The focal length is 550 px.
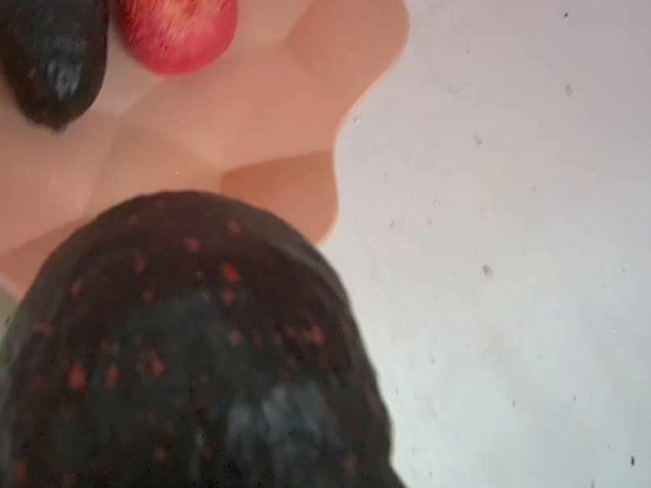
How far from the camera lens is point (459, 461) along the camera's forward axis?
0.349 m

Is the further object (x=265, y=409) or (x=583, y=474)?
(x=583, y=474)

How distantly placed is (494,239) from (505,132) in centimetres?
6.1

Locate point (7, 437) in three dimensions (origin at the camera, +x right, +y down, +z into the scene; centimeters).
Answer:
(-3.7, 2.2, 6.0)

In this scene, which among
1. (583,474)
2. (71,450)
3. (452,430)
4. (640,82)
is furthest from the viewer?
(640,82)

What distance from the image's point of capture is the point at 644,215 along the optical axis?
420 millimetres

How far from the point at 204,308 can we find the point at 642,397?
40.5 centimetres

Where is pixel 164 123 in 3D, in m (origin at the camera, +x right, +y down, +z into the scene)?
(-0.076, -0.054, 0.250)

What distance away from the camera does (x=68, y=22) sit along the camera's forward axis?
186 millimetres

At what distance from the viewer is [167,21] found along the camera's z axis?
210 mm

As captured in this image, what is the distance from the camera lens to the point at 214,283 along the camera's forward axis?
6.5 centimetres

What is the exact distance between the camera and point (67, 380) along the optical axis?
0.058m

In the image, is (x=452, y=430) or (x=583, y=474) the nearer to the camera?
(x=452, y=430)

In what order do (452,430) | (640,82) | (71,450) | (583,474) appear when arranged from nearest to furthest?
(71,450)
(452,430)
(583,474)
(640,82)

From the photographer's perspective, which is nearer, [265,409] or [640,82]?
[265,409]

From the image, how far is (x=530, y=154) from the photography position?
377mm

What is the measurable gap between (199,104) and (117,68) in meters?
0.044

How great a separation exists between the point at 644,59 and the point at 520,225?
14.9 cm

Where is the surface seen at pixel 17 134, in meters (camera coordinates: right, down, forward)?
(-0.133, -0.043, 0.210)

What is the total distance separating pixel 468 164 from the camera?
0.354 meters

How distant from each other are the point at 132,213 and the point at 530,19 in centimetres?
36.5

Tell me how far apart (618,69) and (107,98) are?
0.334m

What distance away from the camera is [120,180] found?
23.2 centimetres
